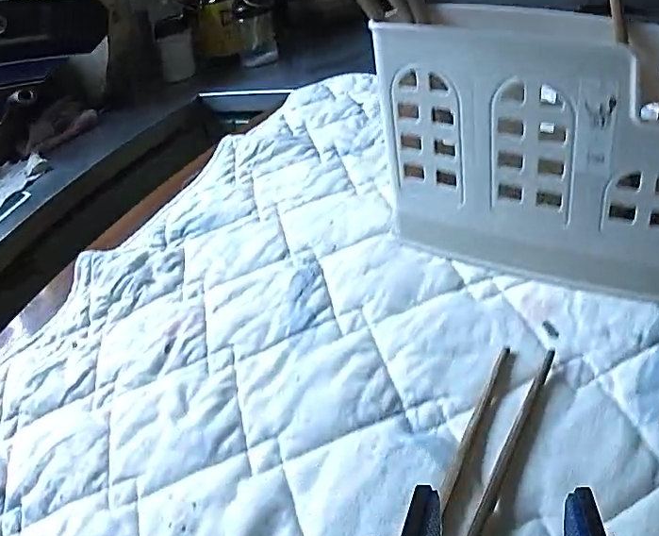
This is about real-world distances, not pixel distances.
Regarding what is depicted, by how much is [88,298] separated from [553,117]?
334mm

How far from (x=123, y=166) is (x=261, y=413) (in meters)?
0.587

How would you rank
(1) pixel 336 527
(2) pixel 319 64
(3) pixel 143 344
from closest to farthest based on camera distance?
(1) pixel 336 527
(3) pixel 143 344
(2) pixel 319 64

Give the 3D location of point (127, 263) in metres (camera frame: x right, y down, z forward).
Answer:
(-0.151, -0.007, 0.415)

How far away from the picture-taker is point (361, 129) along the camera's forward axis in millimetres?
547

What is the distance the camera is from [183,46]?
935 millimetres

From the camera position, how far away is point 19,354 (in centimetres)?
38.1

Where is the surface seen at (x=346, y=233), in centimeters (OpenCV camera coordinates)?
(1.1, -2.3, 39.9)

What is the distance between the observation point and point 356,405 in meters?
0.275

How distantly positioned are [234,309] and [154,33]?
758mm

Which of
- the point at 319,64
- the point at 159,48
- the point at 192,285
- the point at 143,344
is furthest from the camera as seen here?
the point at 159,48

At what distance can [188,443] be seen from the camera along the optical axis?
27.9cm

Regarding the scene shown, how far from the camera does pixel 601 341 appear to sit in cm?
27.4

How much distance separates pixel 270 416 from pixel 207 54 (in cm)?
85.1

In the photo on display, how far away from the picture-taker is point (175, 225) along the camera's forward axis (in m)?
0.471

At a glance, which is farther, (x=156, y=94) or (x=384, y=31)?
(x=156, y=94)

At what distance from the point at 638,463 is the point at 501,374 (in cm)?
8.2

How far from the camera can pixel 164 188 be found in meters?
0.566

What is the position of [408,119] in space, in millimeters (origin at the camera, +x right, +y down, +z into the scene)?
(42, -85, 324)

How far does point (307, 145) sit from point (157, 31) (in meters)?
0.563

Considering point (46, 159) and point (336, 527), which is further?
point (46, 159)

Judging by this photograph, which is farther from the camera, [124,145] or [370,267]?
[124,145]

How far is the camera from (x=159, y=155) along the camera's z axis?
2.698ft
